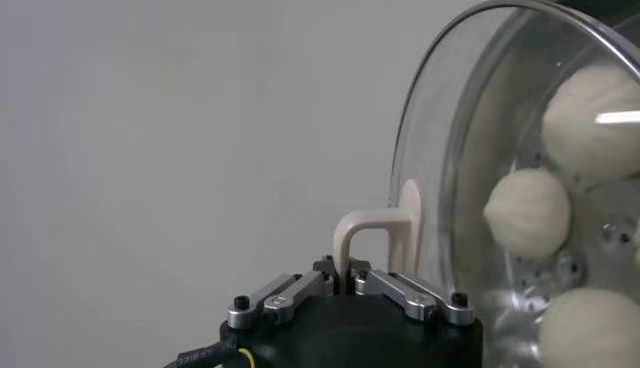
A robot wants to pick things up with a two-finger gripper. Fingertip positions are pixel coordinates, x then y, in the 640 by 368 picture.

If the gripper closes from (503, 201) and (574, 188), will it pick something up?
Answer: Yes

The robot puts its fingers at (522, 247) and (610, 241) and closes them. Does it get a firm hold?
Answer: No

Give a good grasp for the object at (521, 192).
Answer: [[524, 163], [539, 265]]

